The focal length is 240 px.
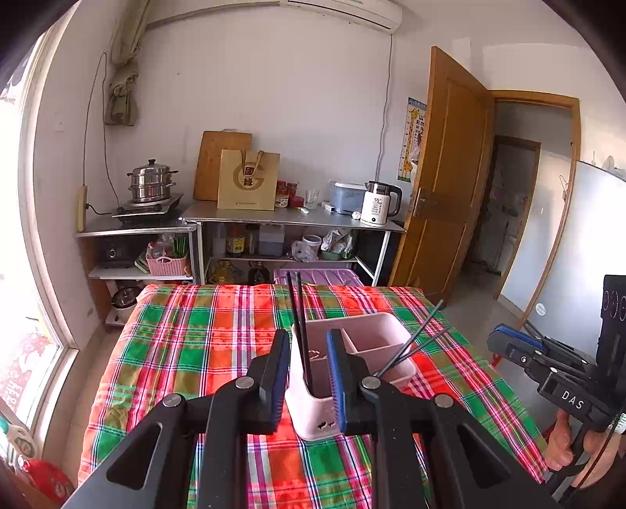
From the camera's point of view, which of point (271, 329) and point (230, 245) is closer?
point (271, 329)

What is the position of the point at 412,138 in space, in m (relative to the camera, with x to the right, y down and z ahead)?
(0.769, -1.021, 1.490)

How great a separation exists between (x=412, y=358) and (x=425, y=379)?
58 mm

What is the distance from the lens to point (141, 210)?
0.92 metres

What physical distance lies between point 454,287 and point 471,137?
5.698 feet

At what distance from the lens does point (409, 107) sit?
4.466 ft

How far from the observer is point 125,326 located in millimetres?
384

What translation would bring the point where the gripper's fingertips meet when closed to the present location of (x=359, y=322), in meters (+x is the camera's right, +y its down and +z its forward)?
(0.067, 0.030, 0.186)

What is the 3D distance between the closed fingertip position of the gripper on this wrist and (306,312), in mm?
398

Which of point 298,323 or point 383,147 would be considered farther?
point 383,147

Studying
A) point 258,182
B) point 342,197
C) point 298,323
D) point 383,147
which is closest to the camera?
point 298,323

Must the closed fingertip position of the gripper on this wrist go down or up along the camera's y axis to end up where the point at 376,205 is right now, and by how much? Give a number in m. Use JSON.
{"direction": "up", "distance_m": 0.396}

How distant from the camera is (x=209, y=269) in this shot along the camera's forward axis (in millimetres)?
1368

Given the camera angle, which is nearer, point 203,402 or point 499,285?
point 203,402

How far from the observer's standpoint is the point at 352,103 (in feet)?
4.24

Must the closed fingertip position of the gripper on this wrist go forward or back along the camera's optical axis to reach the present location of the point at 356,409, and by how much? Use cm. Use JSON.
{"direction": "back", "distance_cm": 6.2}

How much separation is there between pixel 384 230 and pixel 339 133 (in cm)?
73.2

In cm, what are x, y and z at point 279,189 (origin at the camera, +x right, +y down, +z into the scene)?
(-18.5, -52.0, 140.5)

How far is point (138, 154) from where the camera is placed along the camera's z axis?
3.566 feet

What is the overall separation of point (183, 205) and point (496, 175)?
376.2cm

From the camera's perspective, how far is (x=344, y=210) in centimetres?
142.1

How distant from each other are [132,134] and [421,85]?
6.837 feet

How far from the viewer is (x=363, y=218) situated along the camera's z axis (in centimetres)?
127.5

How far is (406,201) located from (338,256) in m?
0.67

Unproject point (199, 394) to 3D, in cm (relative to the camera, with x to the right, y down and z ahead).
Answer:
(-16.5, 18.0, 30.0)

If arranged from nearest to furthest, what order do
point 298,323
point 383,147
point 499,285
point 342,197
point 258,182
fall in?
1. point 298,323
2. point 258,182
3. point 342,197
4. point 383,147
5. point 499,285

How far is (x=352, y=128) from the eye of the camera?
1.38 metres
